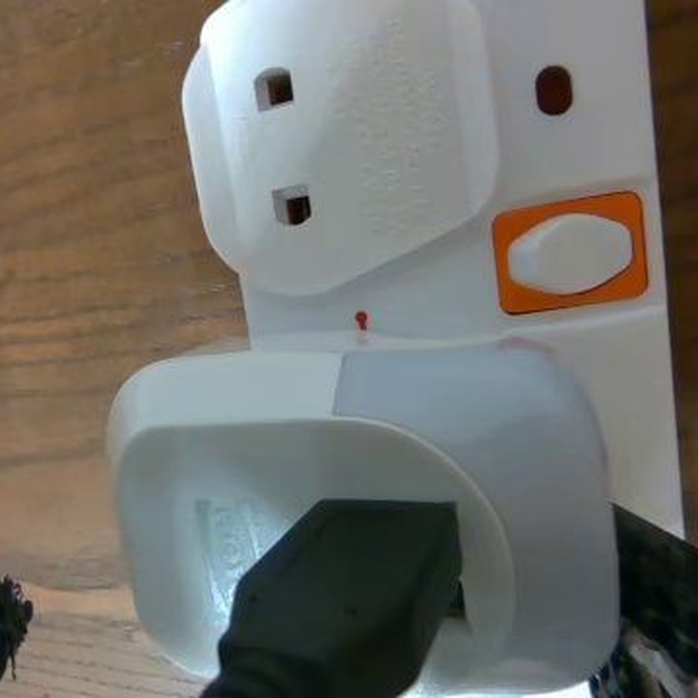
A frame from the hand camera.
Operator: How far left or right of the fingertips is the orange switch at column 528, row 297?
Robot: Right: 0.040 m.
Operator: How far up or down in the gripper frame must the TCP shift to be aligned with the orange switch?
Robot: Up: 0.039 m.
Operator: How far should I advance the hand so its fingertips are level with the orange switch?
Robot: Approx. 0.017 m.
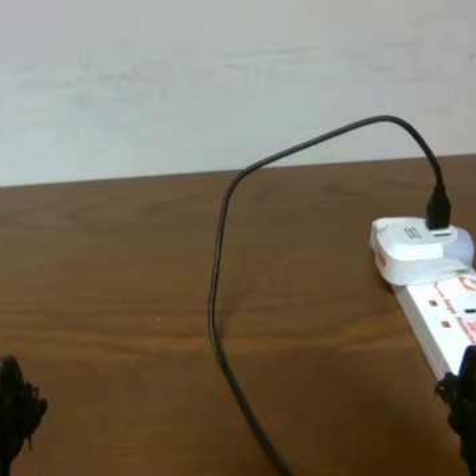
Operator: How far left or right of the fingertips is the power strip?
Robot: Right: 0.160 m.
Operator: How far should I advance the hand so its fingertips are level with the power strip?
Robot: Approx. 0.178 m.
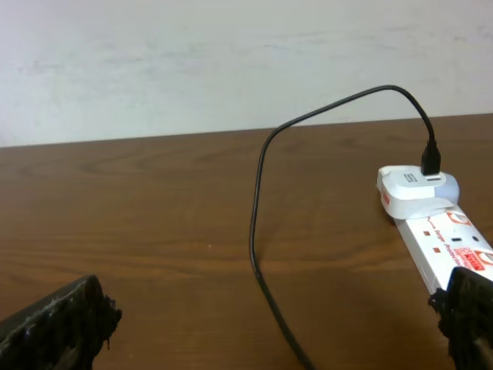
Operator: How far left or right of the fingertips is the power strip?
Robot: Right: 0.160 m.
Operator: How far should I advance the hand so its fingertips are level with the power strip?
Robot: Approx. 0.178 m.
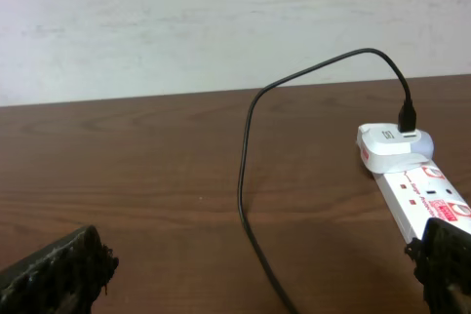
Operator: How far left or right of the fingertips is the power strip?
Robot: Right: 0.160 m.
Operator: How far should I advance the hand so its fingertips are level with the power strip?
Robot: Approx. 0.178 m.
